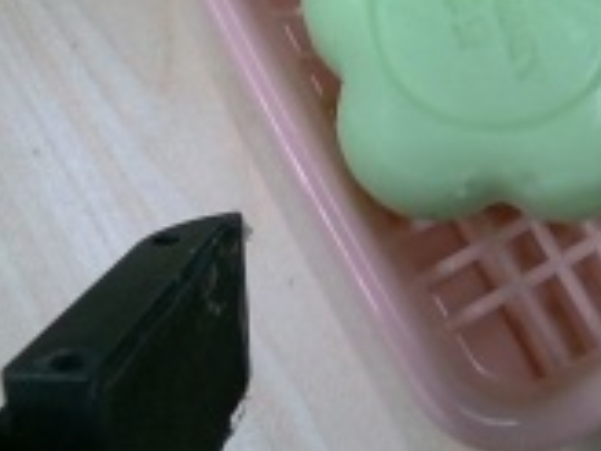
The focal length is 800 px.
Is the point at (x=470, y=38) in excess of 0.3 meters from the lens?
no
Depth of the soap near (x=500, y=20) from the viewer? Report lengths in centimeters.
The soap near (x=500, y=20) sits about 11 centimeters away.
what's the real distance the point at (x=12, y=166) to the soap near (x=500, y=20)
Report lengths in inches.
Best guess: 5 inches.
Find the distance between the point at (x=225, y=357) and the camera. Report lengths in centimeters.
9 centimeters from the camera.
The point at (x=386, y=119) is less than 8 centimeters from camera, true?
no
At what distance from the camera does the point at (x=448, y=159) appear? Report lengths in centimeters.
Roughly 12 centimeters.
